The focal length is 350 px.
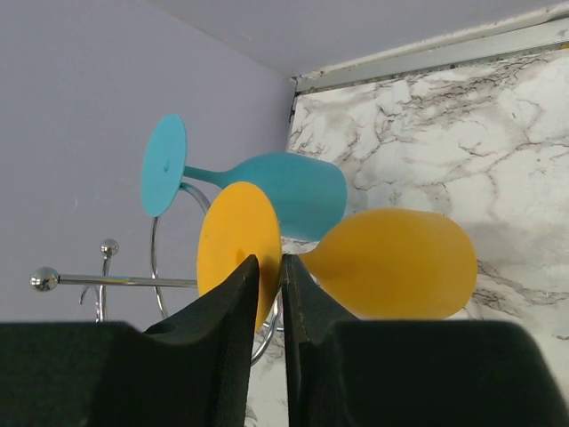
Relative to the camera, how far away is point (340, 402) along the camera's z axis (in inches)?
1.24

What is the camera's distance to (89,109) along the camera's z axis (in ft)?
1.27

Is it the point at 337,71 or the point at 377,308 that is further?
the point at 337,71

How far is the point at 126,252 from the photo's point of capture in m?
0.43

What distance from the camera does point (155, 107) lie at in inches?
17.02

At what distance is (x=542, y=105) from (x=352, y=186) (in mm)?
200

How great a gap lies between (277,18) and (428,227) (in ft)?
1.04

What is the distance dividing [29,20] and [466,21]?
0.43m

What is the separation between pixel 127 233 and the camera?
428 millimetres

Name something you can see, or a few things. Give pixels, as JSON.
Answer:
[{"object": "wine glass rack", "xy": [43, 279]}]

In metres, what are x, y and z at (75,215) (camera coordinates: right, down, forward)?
(-0.239, -0.003, 0.388)

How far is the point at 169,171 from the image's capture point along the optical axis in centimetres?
24.6

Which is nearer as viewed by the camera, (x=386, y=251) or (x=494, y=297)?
(x=386, y=251)

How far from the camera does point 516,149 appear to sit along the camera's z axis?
301 mm

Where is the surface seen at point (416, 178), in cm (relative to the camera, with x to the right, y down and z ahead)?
(13.6, -4.2, 36.6)

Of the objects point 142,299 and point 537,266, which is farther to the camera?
point 142,299

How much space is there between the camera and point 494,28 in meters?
0.33

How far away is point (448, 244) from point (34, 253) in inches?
15.80
